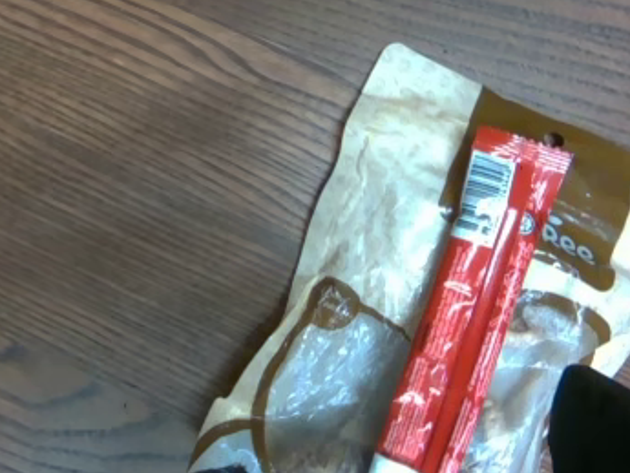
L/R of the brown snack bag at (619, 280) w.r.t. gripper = Right.
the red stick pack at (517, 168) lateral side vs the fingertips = Right.
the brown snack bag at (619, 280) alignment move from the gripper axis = 14.9 cm right, then 5.7 cm down.
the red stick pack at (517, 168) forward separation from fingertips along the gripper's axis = 12.5 cm.
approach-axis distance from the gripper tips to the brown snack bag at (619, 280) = 11.6 cm.
